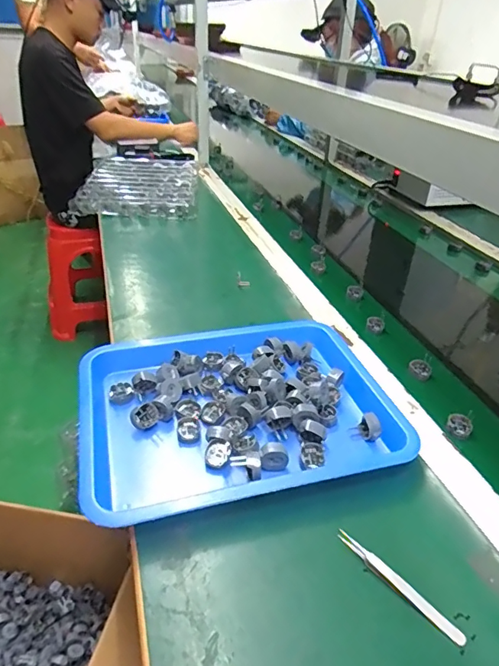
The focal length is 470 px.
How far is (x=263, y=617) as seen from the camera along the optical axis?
0.350 meters

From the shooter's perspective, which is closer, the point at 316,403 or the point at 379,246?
the point at 316,403

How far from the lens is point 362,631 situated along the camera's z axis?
1.134 ft

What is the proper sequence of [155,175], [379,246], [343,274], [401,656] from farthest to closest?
[379,246], [155,175], [343,274], [401,656]

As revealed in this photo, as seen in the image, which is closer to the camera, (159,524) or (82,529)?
(159,524)

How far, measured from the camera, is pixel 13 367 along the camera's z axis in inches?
73.32

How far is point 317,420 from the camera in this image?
0.500 meters

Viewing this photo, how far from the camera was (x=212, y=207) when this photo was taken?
116.6cm

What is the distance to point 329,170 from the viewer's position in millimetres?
1653

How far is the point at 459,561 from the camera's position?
0.394m

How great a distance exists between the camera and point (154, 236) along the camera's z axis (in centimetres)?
102.9

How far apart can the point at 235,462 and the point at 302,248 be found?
2.197ft

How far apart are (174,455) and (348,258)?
1.599 metres

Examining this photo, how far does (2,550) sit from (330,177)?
1445mm

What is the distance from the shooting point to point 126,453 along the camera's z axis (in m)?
0.489

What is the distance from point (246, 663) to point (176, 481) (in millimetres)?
176

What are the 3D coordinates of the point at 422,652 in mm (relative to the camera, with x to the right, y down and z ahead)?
(124, 229, 337)

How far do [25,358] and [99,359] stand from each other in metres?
1.518

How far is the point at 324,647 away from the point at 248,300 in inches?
20.78

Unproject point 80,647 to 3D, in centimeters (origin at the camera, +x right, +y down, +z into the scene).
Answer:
(-28.8, 53.4, 79.9)

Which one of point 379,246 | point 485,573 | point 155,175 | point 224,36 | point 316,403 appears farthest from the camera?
point 224,36

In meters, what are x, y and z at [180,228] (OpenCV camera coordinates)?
(-0.155, -0.235, 1.061)

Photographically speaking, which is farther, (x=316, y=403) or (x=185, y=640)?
(x=316, y=403)
